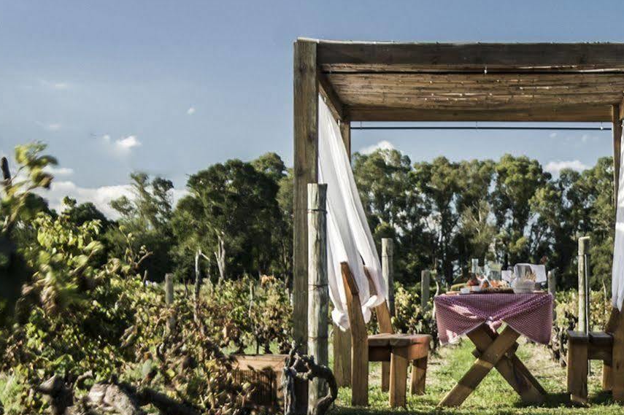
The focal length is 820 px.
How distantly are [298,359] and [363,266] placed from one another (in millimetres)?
2466

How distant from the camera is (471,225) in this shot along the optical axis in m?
39.4

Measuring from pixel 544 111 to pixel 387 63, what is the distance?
2.52 m

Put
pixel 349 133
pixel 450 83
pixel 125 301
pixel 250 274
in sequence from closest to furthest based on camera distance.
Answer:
1. pixel 125 301
2. pixel 450 83
3. pixel 349 133
4. pixel 250 274

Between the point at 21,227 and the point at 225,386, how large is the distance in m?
3.24

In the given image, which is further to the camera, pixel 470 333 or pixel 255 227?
pixel 255 227

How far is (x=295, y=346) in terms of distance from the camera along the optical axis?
638cm

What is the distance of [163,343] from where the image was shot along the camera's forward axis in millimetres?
5704

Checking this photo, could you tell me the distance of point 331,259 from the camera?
24.9 ft

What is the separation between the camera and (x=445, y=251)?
39.2 meters

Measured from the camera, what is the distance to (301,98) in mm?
7056

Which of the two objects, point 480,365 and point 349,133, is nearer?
point 480,365

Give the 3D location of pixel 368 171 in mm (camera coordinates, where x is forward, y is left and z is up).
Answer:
(39279, -2767, 1712)

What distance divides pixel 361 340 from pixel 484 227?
32.8 metres

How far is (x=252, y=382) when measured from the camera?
571cm

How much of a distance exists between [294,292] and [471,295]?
5.79 feet

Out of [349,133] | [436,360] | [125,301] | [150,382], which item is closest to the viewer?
[150,382]

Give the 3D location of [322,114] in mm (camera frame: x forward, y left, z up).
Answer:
(7624, -121, 840)

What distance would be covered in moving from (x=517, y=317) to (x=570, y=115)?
2.75 metres

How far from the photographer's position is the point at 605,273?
3203 cm

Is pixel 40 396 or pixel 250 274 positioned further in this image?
pixel 250 274

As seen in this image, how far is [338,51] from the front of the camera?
23.4 ft

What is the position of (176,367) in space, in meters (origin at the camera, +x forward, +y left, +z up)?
(5.28, 0.82, -1.01)
